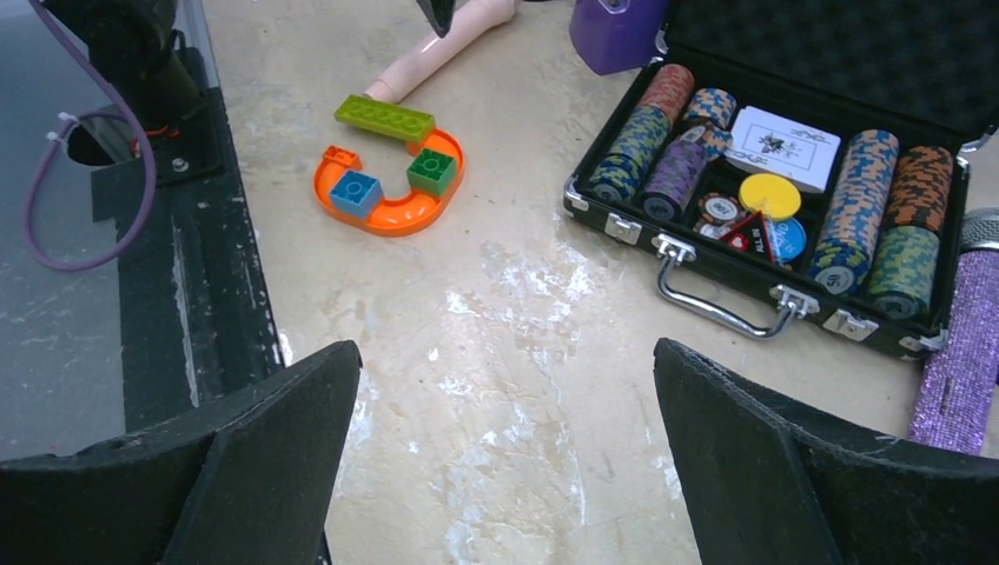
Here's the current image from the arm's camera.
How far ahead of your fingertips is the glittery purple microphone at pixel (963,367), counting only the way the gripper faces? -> 11.5 centimeters
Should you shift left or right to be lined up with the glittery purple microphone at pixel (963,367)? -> right
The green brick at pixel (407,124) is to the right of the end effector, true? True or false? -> false
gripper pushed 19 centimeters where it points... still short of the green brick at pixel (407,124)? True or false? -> true
